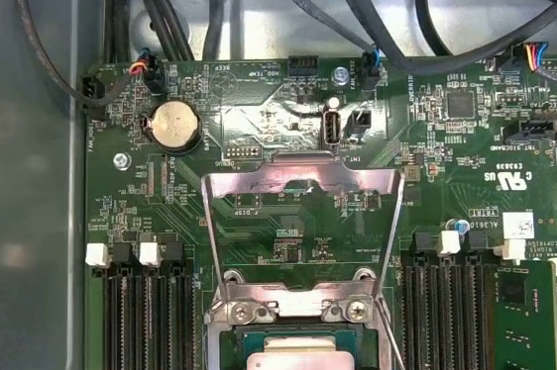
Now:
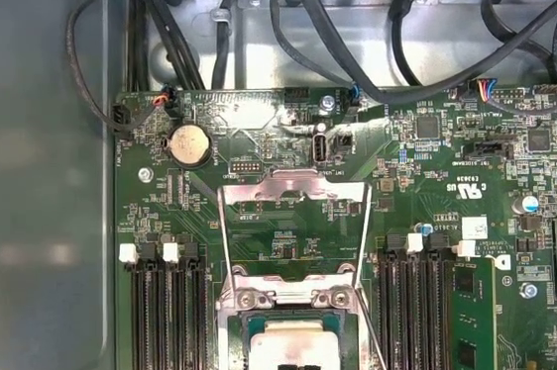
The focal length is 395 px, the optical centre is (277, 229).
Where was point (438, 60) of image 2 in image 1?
[469, 29]
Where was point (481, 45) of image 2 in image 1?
[520, 9]
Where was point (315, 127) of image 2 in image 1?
[326, 103]
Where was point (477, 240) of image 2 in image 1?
[525, 240]
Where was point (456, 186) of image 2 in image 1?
[495, 175]
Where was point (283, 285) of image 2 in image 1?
[288, 294]
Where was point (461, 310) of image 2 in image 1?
[508, 325]
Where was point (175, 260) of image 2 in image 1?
[155, 264]
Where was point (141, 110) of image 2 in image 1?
[117, 84]
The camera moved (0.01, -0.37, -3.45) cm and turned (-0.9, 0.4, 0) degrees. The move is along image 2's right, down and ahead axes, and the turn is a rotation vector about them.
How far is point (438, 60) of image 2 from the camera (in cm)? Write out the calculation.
In image 1: (469, 29)
Lens distortion: small
With the camera's turn undone = (469, 29) rotated by (0.9, -0.4, 0) degrees = (467, 22)
Disparity in y = 22 - 60 = -38 px
Pixels from centre = 22 - 229 = -207 px
Depth = (focal length * move down - pixels from centre * move ahead) / disparity = (395 * (-0.37) - (-207) * (-3.45)) / (-38) = (-146.15 - 714.15) / (-38) = -860.3 / (-38) = 22.6 cm
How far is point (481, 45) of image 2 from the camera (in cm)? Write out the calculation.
In image 1: (520, 9)
Lens distortion: small
With the camera's turn undone = (520, 9) rotated by (0.9, -0.4, 0) degrees = (518, 2)
Disparity in y = 2 - 45 = -43 px
Pixels from centre = 2 - 229 = -227 px
Depth = (focal length * move down - pixels from centre * move ahead) / disparity = (395 * (-0.37) - (-227) * (-3.45)) / (-43) = (-146.15 - 783.15) / (-43) = -929.3 / (-43) = 21.6 cm
